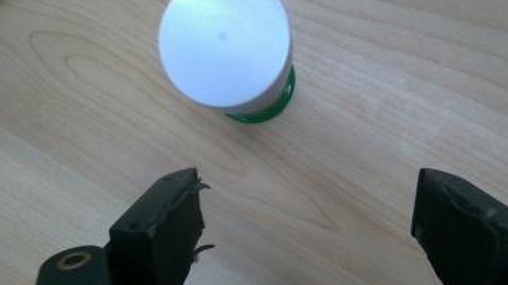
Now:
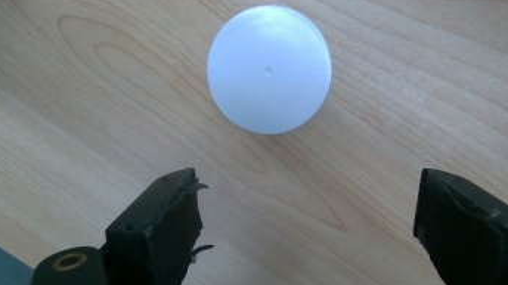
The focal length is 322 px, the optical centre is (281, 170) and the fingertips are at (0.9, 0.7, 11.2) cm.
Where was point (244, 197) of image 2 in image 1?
[224, 201]
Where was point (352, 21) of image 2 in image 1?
[320, 9]
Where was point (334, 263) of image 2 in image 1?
[328, 269]
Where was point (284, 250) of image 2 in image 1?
[271, 258]
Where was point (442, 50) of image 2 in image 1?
[416, 29]
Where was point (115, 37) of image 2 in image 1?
[85, 47]
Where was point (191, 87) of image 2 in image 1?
[162, 90]
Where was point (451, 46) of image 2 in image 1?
[425, 24]
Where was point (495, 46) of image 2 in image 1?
[471, 20]
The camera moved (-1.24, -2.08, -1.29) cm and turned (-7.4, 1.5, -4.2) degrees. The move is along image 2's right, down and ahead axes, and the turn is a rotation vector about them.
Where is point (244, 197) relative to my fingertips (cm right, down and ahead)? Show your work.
Same point in image 1: (224, 201)
Lens distortion: small
Without the rotation = (224, 201) rotated by (7.4, -1.5, 4.2) degrees = (215, 155)
Parallax in y = 155 - 197 = -42 px
Pixels from centre = 155 - 170 = -15 px
Depth = (focal length * move down - pixels from centre * move ahead) / parallax = (322 * (-2.08) - (-15) * (-1.29)) / (-42) = (-669.76 - 19.35) / (-42) = -689.11 / (-42) = 16.4 cm
Right of the camera = (x - centre x) * depth / focal length = (244 - 281) * 16.4 / 322 = -1.9 cm
Down from the camera = (y - centre y) * depth / focal length = (197 - 170) * 16.4 / 322 = 1.4 cm
From the fingertips = (right, down, depth) - fingertips = (-1.9, 1.4, 16.4) - (0.9, 0.7, 11.2) = (-2.8, 0.7, 5.2) cm
Would closing now pinch that exact spot? no
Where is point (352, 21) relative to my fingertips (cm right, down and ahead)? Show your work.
Same point in image 1: (320, 9)
Lens distortion: small
Without the rotation = (320, 9) rotated by (7.4, -1.5, 4.2) degrees = (328, -43)
Parallax in y = -43 - 21 = -64 px
Pixels from centre = -43 - 170 = -213 px
Depth = (focal length * move down - pixels from centre * move ahead) / parallax = (322 * (-2.08) - (-213) * (-1.29)) / (-64) = (-669.76 - 274.77) / (-64) = -944.53 / (-64) = 14.8 cm
Right of the camera = (x - centre x) * depth / focal length = (352 - 281) * 14.8 / 322 = 3.3 cm
Down from the camera = (y - centre y) * depth / focal length = (21 - 170) * 14.8 / 322 = -6.8 cm
From the fingertips = (right, down, depth) - fingertips = (3.3, -6.8, 14.8) - (0.9, 0.7, 11.2) = (2.4, -7.5, 3.6) cm
Would closing now pinch that exact spot? no
